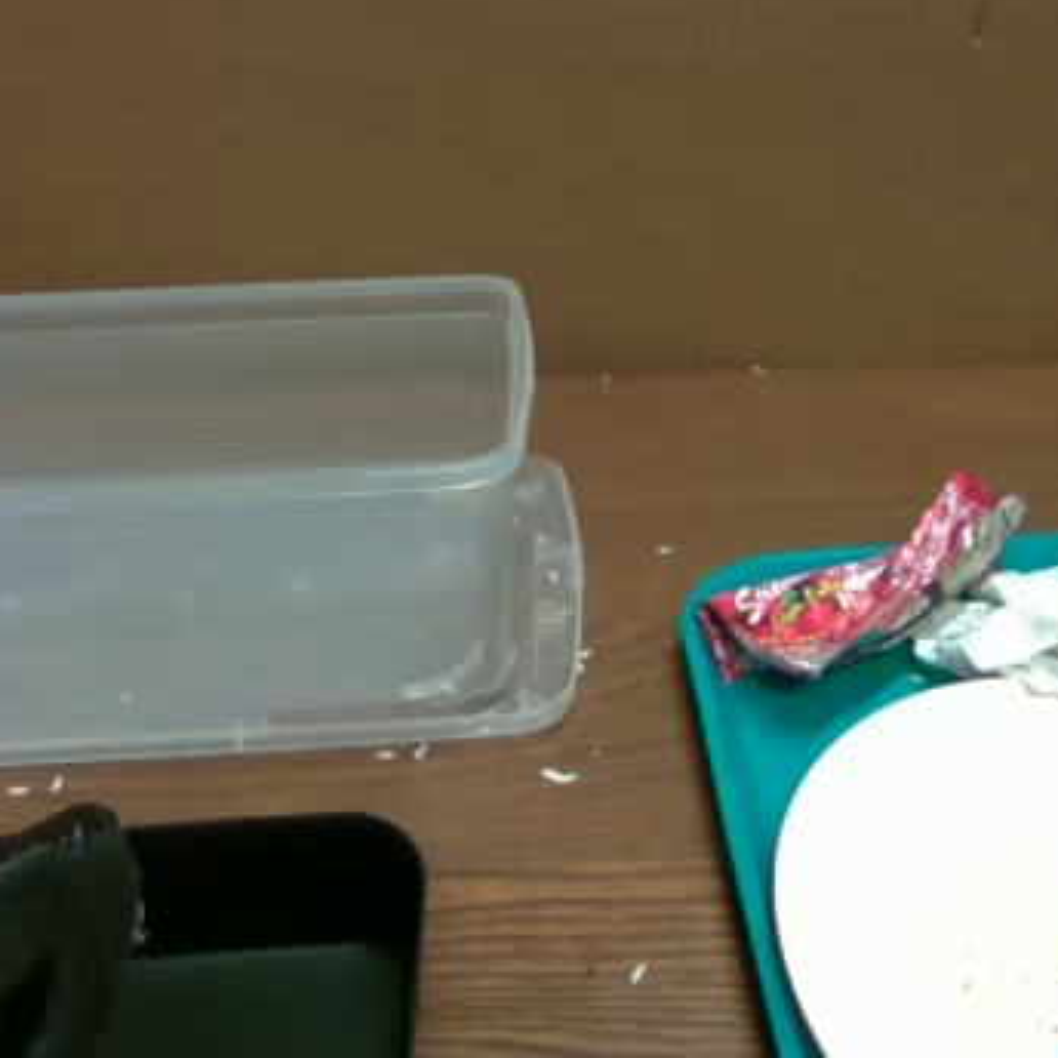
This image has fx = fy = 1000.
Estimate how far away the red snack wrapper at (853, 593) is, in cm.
39.3
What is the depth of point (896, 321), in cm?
61.3
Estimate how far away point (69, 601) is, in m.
0.372
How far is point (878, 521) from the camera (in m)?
0.466
